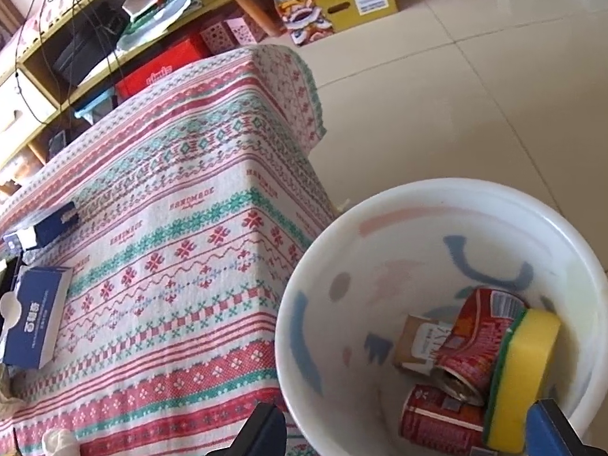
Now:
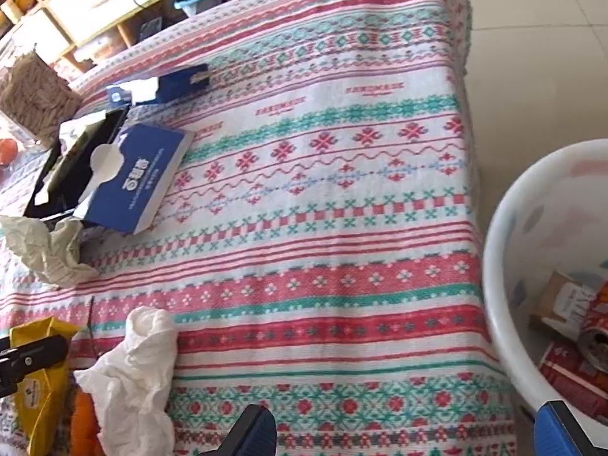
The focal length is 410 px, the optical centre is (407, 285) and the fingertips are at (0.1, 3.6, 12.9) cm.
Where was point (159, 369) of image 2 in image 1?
out of view
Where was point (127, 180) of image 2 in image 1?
[26, 324]
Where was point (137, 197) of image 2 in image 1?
[35, 337]
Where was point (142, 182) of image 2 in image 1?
[37, 323]
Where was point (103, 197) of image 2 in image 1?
[12, 341]
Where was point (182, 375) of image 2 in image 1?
out of view
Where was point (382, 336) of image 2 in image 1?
[208, 426]
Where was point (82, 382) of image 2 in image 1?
out of view
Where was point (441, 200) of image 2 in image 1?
[239, 297]
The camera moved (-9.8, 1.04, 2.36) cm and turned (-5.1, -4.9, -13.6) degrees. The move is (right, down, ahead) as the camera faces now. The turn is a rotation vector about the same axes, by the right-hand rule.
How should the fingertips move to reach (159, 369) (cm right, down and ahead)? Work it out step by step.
Same point in image 1: out of view, so can't triangulate
Depth by eye ≈ 18.2 cm
Right of the camera ≈ -12.9 cm
Down from the camera ≈ 4.3 cm
From the fingertips = (right, down, depth) − fingertips = (-12.9, 4.3, 18.2) − (0.1, 3.6, 12.9) = (-13.0, 0.7, 5.3) cm
Would closing now pinch that exact spot? no
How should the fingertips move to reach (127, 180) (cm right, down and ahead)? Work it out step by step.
Same point in image 1: (26, 324)
Lens distortion: too large to triangulate
Depth by eye ≈ 23.6 cm
Right of the camera ≈ -20.0 cm
Down from the camera ≈ -7.5 cm
From the fingertips = (right, down, depth) − fingertips = (-20.0, -7.5, 23.6) − (0.1, 3.6, 12.9) = (-20.1, -11.1, 10.7) cm
Would closing now pinch that exact spot? no
